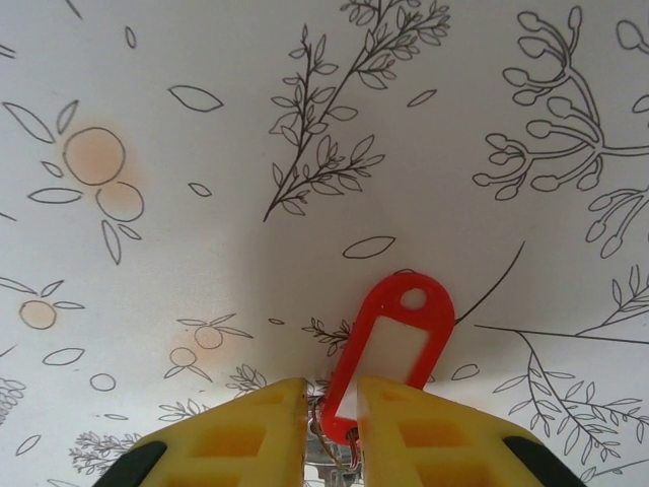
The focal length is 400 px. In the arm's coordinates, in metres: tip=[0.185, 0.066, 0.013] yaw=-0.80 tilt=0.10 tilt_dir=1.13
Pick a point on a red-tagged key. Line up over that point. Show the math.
Red-tagged key: at (390, 340)
Where the gripper would land: (332, 385)
Error right in the image ≈ 0.013 m
Error up in the image ≈ 0.012 m
Image right, in the arm's axes = (cos(yaw), sin(yaw)) = (cos(-0.80), sin(-0.80)) = (0.697, -0.717)
Image up, in the arm's axes = (-sin(yaw), cos(yaw)) = (0.717, 0.697)
Move = error right · image right + error up · image up = 0.013 · (0.697, -0.717) + 0.012 · (0.717, 0.697) = (0.018, -0.001) m
Target = tip + move = (0.185, 0.066) + (0.018, -0.001) = (0.203, 0.065) m
Distance to move = √(0.018² + (-0.001)²) = 0.018 m
Already lined up (within 0.02 m)? 0.018 < 0.02, so yes
